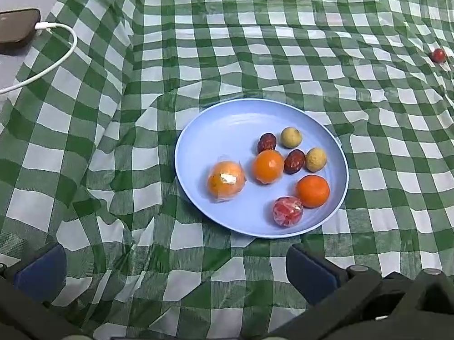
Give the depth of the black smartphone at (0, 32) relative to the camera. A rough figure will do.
31 cm.

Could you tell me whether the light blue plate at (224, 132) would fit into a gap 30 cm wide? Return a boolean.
True

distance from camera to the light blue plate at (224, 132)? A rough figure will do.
42 cm.

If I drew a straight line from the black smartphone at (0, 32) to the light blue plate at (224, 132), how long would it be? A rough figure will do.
29 cm.

